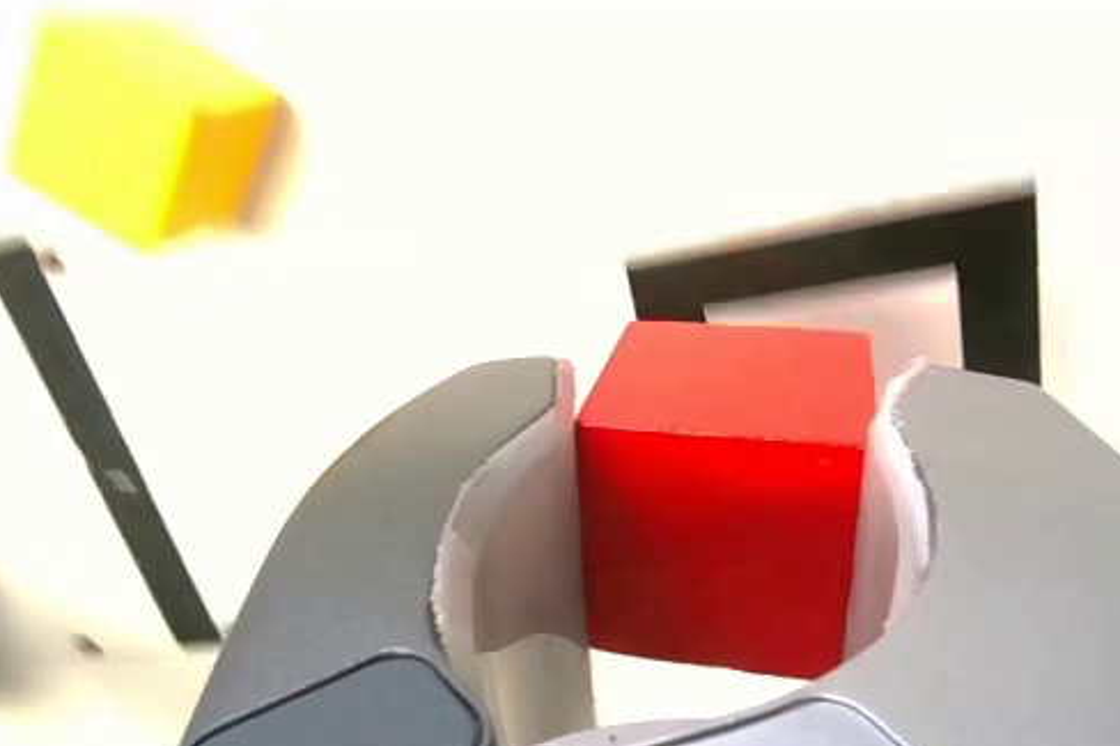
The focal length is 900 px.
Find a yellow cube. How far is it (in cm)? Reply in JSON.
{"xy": [145, 134], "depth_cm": 19.8}
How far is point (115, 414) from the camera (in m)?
0.283
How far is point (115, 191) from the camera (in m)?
0.205
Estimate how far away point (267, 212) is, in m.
0.243
